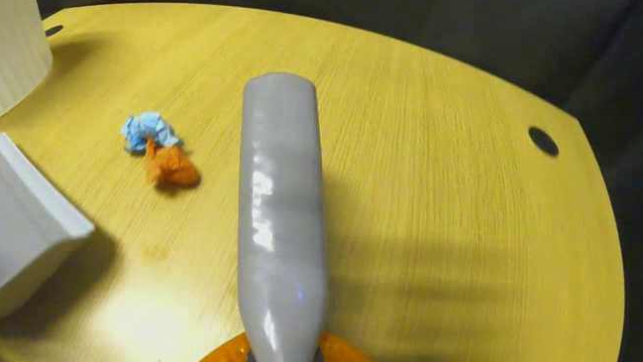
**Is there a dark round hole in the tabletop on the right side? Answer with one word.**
Yes

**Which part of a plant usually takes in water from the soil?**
The roots usually take in water from the soil.

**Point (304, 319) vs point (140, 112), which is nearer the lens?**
Point (304, 319).

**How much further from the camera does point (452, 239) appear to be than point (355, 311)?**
Around 46 mm.

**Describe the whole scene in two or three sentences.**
A smooth grey, rounded object stretches up the middle of the view, with orange parts at its lower end, above a yellowish wood-grain table. Two crumpled pieces, one light blue and one orange, lie on the table to its left. Parts of a white object and a pale rounded object show at the left edge, and the area beyond the table is dark.

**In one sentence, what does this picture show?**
It shows a long grey object in front of the camera over a wood-grain table, with small crumpled pieces and pale objects on the left.

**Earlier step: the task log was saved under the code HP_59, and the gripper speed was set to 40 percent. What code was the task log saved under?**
The task log was saved under the code HP_59.

